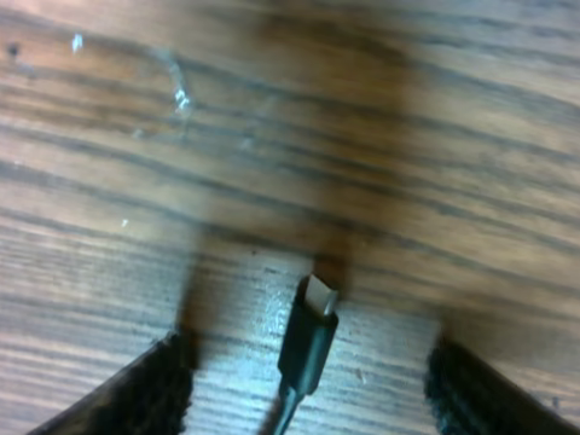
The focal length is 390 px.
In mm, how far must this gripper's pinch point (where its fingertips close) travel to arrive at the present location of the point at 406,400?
27

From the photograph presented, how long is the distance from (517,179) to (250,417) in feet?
0.295

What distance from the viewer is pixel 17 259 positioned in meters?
0.097

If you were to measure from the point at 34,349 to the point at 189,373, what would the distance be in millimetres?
43

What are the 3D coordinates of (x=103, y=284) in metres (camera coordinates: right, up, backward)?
(-0.044, -0.016, -0.097)

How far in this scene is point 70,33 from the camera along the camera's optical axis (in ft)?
0.254

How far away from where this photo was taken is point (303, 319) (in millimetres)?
90

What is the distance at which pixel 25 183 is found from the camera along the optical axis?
0.295ft

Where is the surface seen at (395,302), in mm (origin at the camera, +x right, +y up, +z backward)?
(25, -20, -90)

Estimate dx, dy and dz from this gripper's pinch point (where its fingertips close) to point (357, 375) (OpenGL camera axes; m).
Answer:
(0.010, -0.006, -0.004)

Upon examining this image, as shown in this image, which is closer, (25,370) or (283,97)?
(283,97)

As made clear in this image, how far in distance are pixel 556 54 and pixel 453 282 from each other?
0.164 ft

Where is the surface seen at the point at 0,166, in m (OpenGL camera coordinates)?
(-0.062, 0.011, -0.089)

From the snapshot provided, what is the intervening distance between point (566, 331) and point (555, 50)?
64 millimetres

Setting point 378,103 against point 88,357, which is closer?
point 378,103

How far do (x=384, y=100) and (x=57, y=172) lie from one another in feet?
0.232

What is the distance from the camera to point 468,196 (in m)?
0.080

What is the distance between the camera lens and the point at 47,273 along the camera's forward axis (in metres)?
0.098

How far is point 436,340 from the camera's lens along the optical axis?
93mm

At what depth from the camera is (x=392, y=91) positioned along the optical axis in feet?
0.243

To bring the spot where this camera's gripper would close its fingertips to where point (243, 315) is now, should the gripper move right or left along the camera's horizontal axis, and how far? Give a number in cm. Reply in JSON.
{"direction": "left", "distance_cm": 1.8}

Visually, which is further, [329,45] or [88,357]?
[88,357]

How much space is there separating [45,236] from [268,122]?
59 mm

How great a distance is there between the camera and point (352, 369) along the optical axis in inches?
3.87
